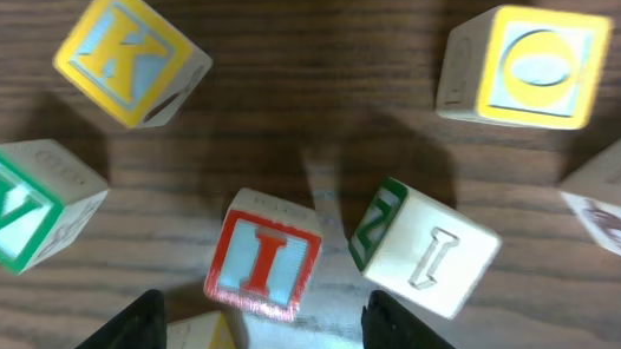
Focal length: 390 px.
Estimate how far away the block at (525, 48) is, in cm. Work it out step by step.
Actual span ~ 3.1 cm
Opposite edges: (515, 125), (531, 7)
Apparent span = sqrt((531 - 515)**2 + (125 - 7)**2) = 119 px
Distance = focal length * actual span / apparent span = 390 * 3.1 / 119 = 10.2 cm
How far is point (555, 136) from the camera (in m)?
0.133
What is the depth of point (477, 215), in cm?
13.8
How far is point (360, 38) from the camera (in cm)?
13.2
